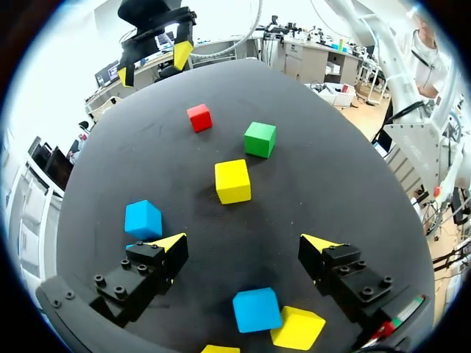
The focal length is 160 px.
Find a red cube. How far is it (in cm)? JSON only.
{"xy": [200, 115], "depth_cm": 20.8}
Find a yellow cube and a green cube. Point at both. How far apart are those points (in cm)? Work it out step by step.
Yellow cube: pixel (232, 182), depth ≈ 13.7 cm
Green cube: pixel (259, 137), depth ≈ 16.6 cm
Offset across the image ≈ 5.5 cm
Depth offset = 16.6 − 13.7 = 2.9 cm
Total distance = √(offset across the image² + depth offset²) = √(5.5² + 2.9²) = 6.2 cm
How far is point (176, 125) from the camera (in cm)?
24.9
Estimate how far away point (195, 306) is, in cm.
10.1
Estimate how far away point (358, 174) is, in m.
0.165
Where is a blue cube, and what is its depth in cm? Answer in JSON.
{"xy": [255, 307], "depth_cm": 7.9}
